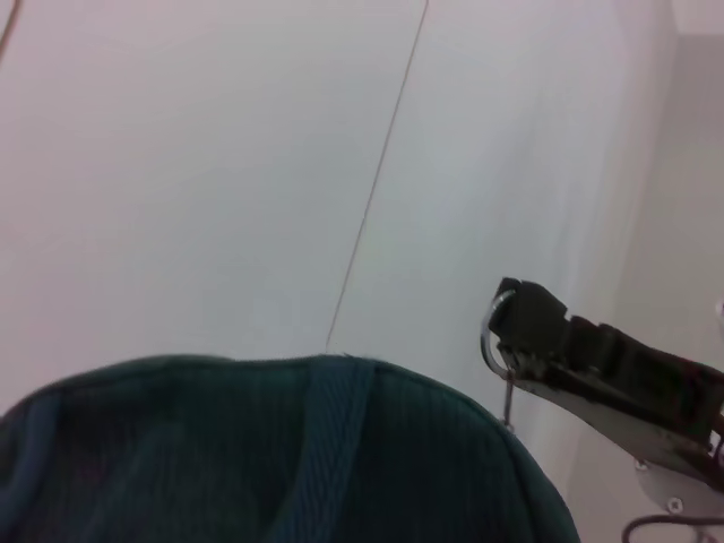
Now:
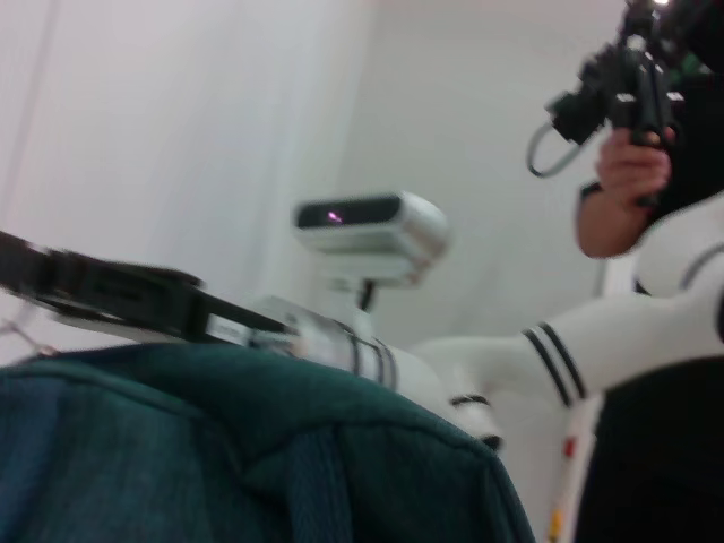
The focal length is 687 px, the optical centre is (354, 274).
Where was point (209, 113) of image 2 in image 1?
[496, 227]
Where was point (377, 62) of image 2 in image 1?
[659, 164]
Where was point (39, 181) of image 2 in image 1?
[353, 296]
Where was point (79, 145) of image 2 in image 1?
[386, 263]
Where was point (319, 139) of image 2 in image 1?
[599, 246]
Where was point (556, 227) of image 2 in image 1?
out of view
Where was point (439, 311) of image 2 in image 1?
out of view
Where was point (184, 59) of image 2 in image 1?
[477, 178]
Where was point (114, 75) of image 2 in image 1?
[418, 198]
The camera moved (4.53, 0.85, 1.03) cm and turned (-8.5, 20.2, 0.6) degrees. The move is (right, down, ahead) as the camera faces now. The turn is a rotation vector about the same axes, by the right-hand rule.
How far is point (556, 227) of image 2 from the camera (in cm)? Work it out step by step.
In image 1: out of view, so can't triangulate
Depth ~ 137.6 cm
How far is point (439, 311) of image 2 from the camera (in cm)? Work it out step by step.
In image 1: out of view, so can't triangulate
Depth ~ 136.4 cm
